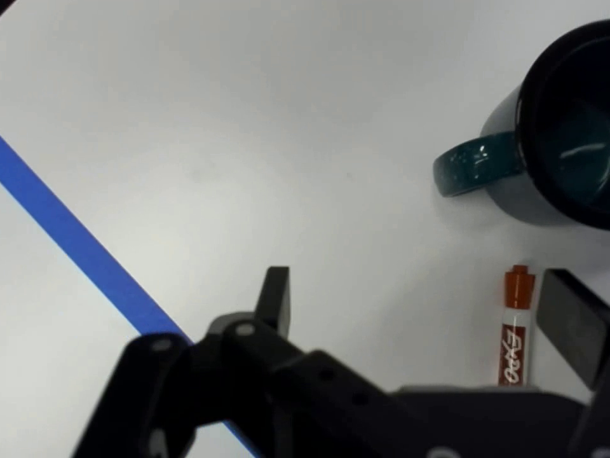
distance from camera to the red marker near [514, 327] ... 30.5 cm
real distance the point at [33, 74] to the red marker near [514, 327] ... 38.2 cm
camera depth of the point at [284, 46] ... 33.0 cm
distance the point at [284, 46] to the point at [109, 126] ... 13.8 cm
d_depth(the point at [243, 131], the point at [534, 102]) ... 9.8 cm
